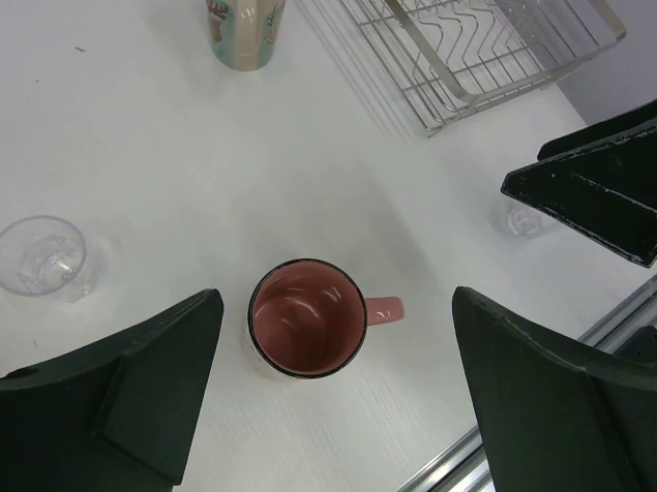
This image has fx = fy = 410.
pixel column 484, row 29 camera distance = 61.8 cm
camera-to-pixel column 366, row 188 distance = 47.2 cm
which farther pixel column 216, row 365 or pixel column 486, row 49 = Pixel column 486, row 49
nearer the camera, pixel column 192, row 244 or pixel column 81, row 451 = Pixel column 81, row 451
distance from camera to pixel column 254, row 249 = 41.6 cm
